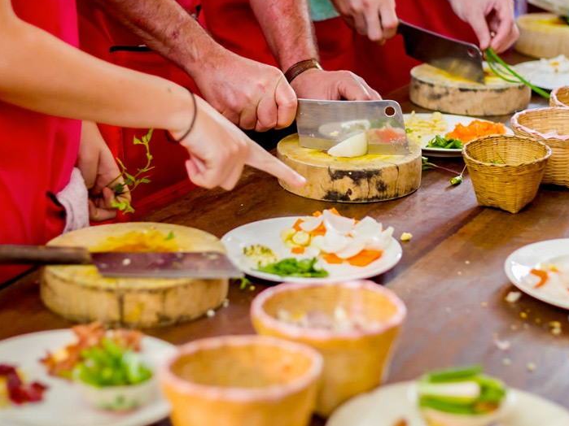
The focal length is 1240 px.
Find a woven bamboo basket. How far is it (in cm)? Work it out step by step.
Position in the image: (336, 347)
Edges: (261, 292), (390, 362)
Apparent size = √((390 - 261)² + (362 - 292)²) = 147 px
Actual size ≈ 13.9 cm
Depth = focal length × actual size / apparent size = 1240 × 13.9 / 147 = 117.3 cm
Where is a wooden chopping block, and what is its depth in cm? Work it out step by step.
Position in the image: (129, 292)
Edges: (40, 284), (226, 282)
Apparent size = √((226 - 40)² + (284 - 282)²) = 186 px
Actual size ≈ 19.8 cm
Depth = focal length × actual size / apparent size = 1240 × 19.8 / 186 = 132.0 cm
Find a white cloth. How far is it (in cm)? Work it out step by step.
Position in the image: (75, 202)
Edges: (74, 167), (76, 229)
Apparent size = √((76 - 74)² + (229 - 167)²) = 62 px
Actual size ≈ 7.8 cm
Depth = focal length × actual size / apparent size = 1240 × 7.8 / 62 = 156.0 cm
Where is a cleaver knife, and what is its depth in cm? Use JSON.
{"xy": [115, 262], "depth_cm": 132.8}
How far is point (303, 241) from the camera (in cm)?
150.4
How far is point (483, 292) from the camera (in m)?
1.421
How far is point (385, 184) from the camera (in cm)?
170.9
